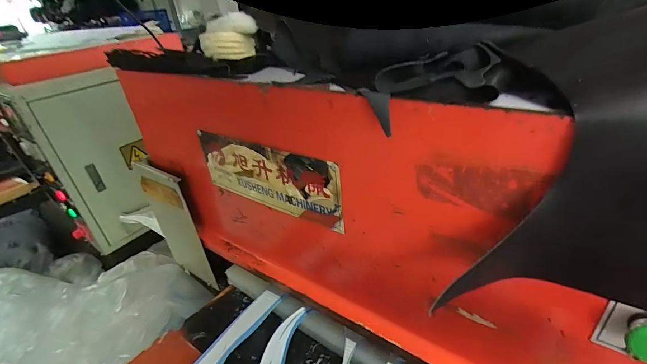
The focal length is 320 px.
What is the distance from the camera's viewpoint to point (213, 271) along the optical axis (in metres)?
0.716

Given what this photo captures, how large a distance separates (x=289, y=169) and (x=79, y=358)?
21.75 inches

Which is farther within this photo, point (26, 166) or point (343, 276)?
point (26, 166)

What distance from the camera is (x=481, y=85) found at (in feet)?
0.839

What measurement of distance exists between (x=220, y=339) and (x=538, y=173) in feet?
1.662

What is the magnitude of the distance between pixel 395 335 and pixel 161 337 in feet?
1.362

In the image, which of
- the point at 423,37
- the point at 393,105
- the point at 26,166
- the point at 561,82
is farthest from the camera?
the point at 26,166

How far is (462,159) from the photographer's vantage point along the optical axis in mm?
278

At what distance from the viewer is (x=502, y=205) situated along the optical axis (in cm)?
27.8

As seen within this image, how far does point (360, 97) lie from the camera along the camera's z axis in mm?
314

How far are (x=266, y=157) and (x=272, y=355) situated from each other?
31.2 centimetres

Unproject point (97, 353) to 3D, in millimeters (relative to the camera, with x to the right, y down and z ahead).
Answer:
(-422, 321, 611)

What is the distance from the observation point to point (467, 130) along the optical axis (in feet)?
0.869

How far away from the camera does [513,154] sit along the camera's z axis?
0.829 feet

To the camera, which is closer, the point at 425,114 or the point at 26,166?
the point at 425,114

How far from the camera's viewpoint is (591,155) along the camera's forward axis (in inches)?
8.54

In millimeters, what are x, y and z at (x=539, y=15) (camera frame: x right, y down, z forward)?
(207, -159, 308)

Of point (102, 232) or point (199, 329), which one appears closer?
point (199, 329)

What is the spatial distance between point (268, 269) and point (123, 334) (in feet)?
1.075

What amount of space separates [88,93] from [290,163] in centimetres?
81.7

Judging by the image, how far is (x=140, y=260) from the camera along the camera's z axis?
1131 millimetres

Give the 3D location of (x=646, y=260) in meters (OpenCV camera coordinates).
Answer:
(0.230, 0.055, 0.222)

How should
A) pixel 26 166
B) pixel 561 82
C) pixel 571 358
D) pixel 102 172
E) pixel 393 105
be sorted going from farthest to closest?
pixel 26 166 > pixel 102 172 > pixel 571 358 > pixel 393 105 > pixel 561 82
